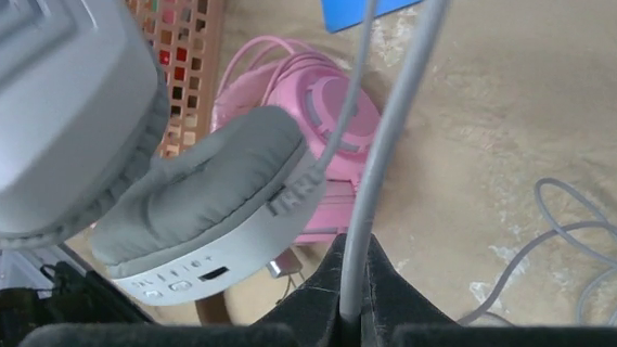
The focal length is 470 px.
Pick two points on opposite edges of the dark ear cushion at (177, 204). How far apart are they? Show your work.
Actual size ~ 9.1 cm
Opposite edges: (93, 251), (302, 136)
Apparent size = sqrt((302 - 93)**2 + (251 - 136)**2) = 239 px
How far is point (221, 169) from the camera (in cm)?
15.6
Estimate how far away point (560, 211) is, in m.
0.35
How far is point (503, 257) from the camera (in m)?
0.38
